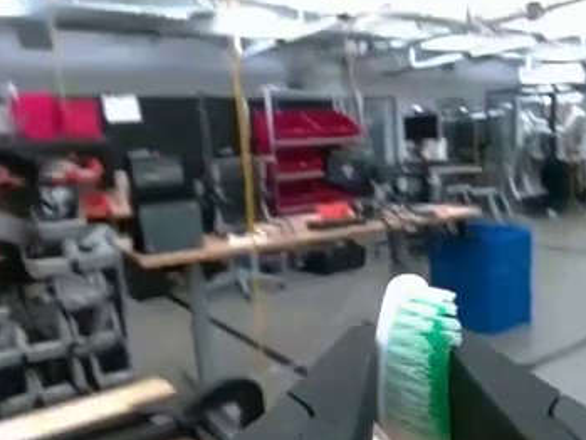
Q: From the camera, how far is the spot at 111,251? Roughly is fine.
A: ~2.06 m.
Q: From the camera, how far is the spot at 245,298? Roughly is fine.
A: ~4.20 m.
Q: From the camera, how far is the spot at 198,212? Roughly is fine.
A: ~2.19 m.
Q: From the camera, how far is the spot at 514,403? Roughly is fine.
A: ~0.07 m.
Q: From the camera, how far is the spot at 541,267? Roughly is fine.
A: ~4.32 m.
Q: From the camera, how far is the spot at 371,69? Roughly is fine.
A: ~5.46 m.
